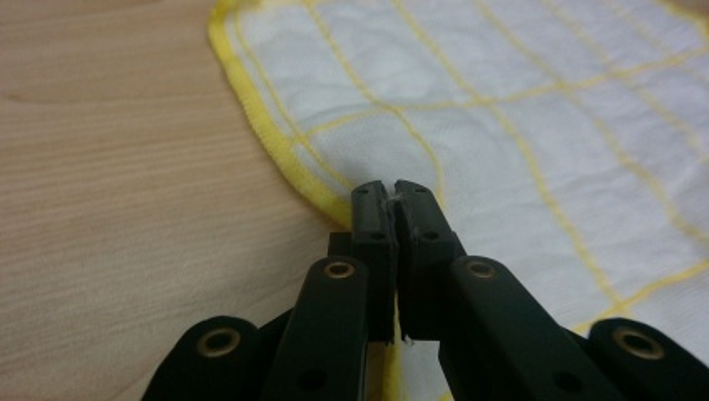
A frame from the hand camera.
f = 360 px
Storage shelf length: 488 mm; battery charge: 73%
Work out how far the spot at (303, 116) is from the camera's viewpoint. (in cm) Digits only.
14.5
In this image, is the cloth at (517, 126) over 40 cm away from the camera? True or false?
False.
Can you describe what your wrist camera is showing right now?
My black gripper is at the bottom of the view, with its two fingers close together over the edge of a white cloth. The cloth has yellow lines crossing it and a yellow border, and it lies on a light wood-grain surface.
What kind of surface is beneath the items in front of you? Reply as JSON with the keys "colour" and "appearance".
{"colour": "light brown", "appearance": "wood grain"}
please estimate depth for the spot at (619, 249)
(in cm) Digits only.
13.5
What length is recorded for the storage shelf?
488 mm
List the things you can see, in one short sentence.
I can see a white and yellow cloth, a wood-grain surface and my own black gripper.
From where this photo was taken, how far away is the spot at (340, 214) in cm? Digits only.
11.9
